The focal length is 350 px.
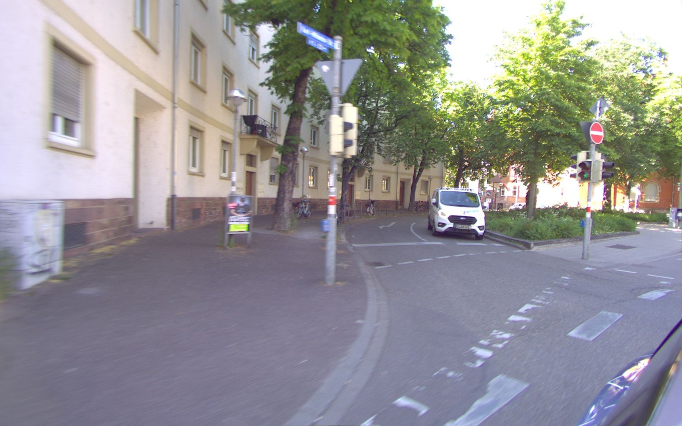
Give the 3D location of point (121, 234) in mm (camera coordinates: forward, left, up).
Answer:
(7876, 4795, -551)

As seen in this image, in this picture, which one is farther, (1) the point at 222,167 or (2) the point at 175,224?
(1) the point at 222,167

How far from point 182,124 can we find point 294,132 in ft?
12.0

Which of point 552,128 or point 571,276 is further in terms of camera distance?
point 552,128

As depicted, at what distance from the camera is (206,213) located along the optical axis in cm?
1370

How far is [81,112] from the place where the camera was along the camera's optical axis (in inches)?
255

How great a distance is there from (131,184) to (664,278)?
12101mm

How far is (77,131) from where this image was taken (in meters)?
6.50

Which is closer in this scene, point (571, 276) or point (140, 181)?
point (571, 276)

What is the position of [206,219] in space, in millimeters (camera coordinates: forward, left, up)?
(13735, 5080, -379)

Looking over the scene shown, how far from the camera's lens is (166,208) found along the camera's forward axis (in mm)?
10490

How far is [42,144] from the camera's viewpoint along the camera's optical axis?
5.22 metres

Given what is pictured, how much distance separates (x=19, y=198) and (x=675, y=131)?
38.2 meters

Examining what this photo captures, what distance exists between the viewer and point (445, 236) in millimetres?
14342

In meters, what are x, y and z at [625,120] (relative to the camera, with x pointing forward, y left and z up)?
(19.21, -15.76, 4.65)

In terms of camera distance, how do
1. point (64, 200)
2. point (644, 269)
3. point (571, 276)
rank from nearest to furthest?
point (64, 200) < point (571, 276) < point (644, 269)

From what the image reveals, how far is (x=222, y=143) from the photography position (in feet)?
51.5

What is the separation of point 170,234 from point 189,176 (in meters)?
2.92

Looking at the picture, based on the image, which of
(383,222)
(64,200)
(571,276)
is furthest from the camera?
(383,222)

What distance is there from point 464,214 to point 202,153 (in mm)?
10267

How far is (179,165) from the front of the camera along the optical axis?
11427 millimetres

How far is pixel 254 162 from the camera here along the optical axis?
19.4 m

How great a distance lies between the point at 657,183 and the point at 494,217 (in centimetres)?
4517
